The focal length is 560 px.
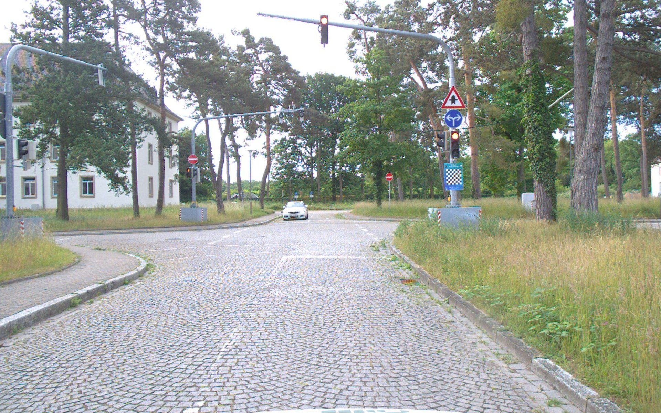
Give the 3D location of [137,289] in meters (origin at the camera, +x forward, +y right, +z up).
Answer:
(10.58, -3.78, -1.56)

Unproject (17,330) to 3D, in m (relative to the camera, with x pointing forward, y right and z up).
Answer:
(7.19, -4.12, -1.57)

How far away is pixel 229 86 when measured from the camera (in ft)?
125

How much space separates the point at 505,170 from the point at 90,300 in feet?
140

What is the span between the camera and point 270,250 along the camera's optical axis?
16.9 metres

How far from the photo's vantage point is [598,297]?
5.72 meters

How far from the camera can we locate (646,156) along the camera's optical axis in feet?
220

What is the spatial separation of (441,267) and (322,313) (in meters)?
3.99

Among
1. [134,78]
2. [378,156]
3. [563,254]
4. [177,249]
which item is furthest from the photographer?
[378,156]

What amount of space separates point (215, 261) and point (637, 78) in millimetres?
16862

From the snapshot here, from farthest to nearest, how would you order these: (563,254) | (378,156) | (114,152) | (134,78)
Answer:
(378,156) → (134,78) → (114,152) → (563,254)

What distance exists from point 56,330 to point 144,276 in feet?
17.3

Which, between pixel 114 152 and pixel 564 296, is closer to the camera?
pixel 564 296

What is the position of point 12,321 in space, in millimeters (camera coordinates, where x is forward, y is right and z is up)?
(7161, -4170, -1458)

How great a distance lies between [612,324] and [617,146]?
55.3 meters

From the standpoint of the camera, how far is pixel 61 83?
30.9 meters

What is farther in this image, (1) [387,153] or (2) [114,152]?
(1) [387,153]

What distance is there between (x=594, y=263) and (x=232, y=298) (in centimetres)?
511

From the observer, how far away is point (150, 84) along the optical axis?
36.9 metres

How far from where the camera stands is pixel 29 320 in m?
7.46

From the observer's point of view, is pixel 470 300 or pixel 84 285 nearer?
pixel 470 300

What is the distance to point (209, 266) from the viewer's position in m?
13.5

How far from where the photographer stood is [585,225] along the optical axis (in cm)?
1479
